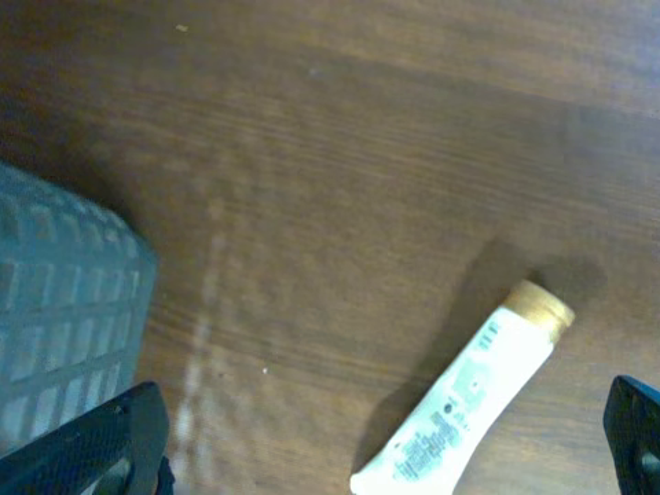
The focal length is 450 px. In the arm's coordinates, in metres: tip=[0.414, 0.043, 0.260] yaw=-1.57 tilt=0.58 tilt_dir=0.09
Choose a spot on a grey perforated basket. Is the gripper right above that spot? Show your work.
Grey perforated basket: at (50, 261)
Spot straight below the gripper: (404, 330)
Gap right in the image ~ -0.186 m
Gap up in the image ~ 0.041 m
Image right, in the arm's axes = (cos(yaw), sin(yaw)) = (cos(-1.57), sin(-1.57)) = (0.001, -1.000)
Image up, in the arm's axes = (-sin(yaw), cos(yaw)) = (1.000, 0.001)
Move = gap right * image right + gap up * image up = -0.186 * (0.001, -1.000) + 0.041 * (1.000, 0.001) = (0.041, 0.186) m
Goal = tip + move = (0.414, 0.043) + (0.041, 0.186) = (0.455, 0.229) m
Distance to move = sqrt(0.041**2 + 0.186**2) = 0.190 m
Lined up (within 0.02 m)? 0.190 >= 0.02, so no
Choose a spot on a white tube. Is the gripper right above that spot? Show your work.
White tube: at (417, 466)
Spot straight below the gripper: (404, 330)
Gap right in the image ~ 0.011 m
Gap up in the image ~ -0.093 m
Image right, in the arm's axes = (cos(yaw), sin(yaw)) = (cos(-1.57), sin(-1.57)) = (0.001, -1.000)
Image up, in the arm's axes = (-sin(yaw), cos(yaw)) = (1.000, 0.001)
Move = gap right * image right + gap up * image up = 0.011 * (0.001, -1.000) + (-0.093) * (1.000, 0.001) = (-0.093, -0.011) m
Goal = tip + move = (0.414, 0.043) + (-0.093, -0.011) = (0.321, 0.032) m
Distance to move = sqrt((-0.093)**2 + (-0.011)**2) = 0.094 m
Lined up (within 0.02 m)? 0.094 >= 0.02, so no
